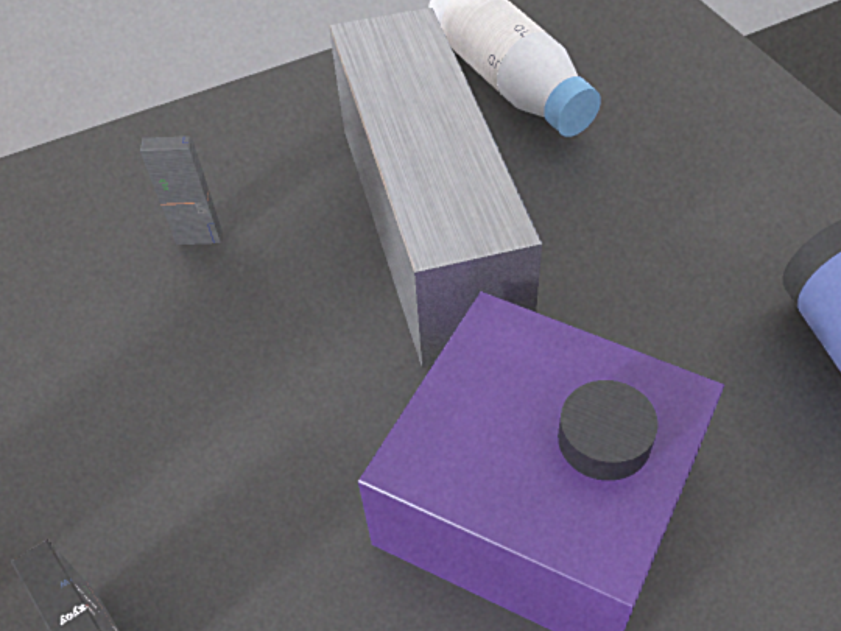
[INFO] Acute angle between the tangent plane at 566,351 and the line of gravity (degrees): 90
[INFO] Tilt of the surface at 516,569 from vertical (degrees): 0
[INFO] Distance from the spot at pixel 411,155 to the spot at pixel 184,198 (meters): 0.122
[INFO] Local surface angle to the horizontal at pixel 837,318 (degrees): 72
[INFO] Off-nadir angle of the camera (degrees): 39
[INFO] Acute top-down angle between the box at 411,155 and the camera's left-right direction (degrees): 75
